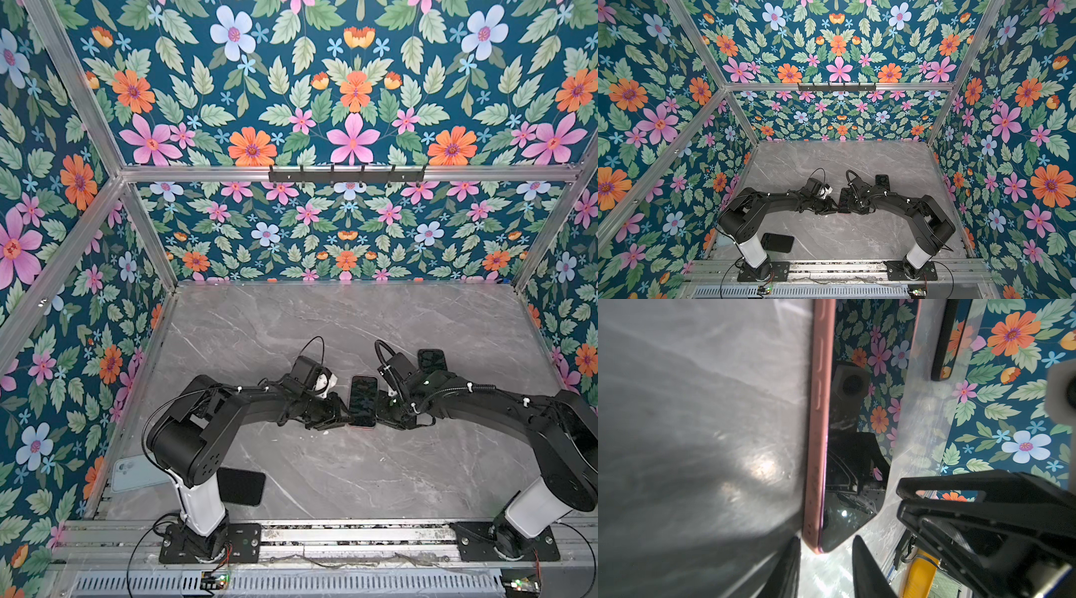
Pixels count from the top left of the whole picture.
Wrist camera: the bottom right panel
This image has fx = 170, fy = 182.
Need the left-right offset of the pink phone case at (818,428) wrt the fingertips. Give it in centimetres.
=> left: 0.3 centimetres
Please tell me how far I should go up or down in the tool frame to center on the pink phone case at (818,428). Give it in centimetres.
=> up: 6.2 centimetres
